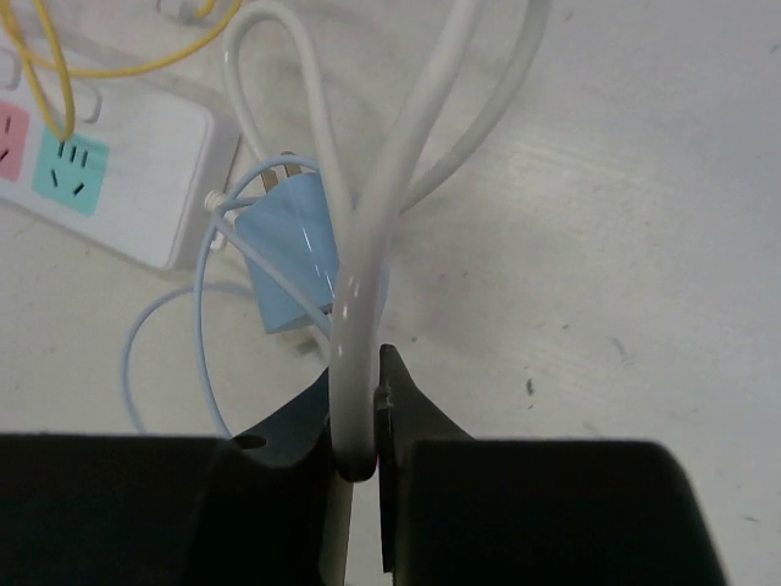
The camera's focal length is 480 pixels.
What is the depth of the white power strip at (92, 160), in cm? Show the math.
Real size: about 7.8 cm
Edges: (66, 227), (124, 80)
Apparent size = sqrt((124 - 66)^2 + (227 - 80)^2) = 158 px
Depth = focal length * real size / apparent size = 480 * 7.8 / 158 = 23.7 cm
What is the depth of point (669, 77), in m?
0.20
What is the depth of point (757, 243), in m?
0.21
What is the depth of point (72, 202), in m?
0.23
